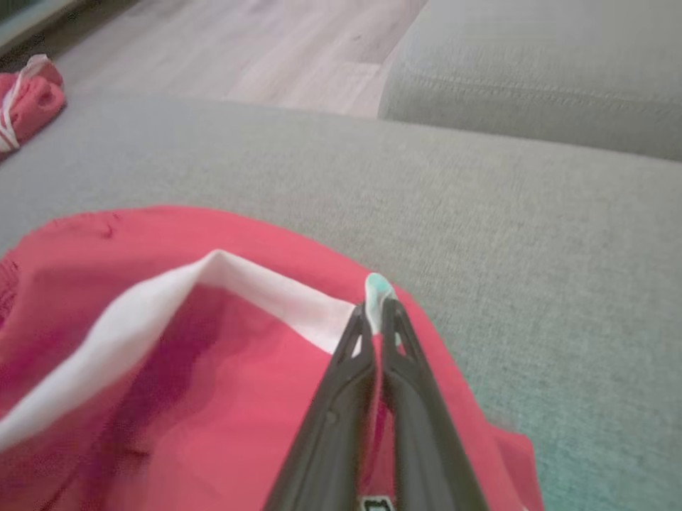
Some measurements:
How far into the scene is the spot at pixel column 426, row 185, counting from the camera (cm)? approximately 20.9 cm
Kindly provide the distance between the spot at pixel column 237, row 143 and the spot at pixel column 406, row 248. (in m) approximately 0.171 m
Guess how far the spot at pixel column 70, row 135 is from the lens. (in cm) approximately 34.9 cm
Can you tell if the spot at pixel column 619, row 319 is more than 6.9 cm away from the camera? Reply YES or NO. YES
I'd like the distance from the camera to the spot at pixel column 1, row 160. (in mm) approximately 351 mm
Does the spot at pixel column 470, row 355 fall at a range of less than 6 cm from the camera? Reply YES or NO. NO
